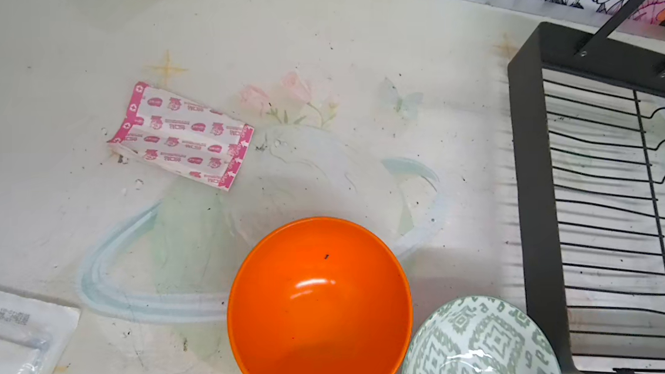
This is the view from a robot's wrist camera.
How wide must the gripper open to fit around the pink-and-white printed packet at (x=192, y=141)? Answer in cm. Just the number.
5.4
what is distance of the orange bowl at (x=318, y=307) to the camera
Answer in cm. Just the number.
29.6
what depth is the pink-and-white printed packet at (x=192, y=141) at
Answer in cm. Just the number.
30.8
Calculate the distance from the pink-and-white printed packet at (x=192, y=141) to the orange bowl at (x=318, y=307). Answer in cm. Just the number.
15.5
